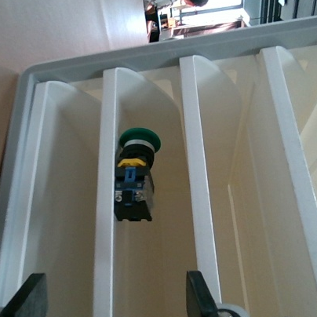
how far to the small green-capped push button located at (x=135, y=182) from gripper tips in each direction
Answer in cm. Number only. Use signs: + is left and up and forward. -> [-1.0, 4.6, 7.3]
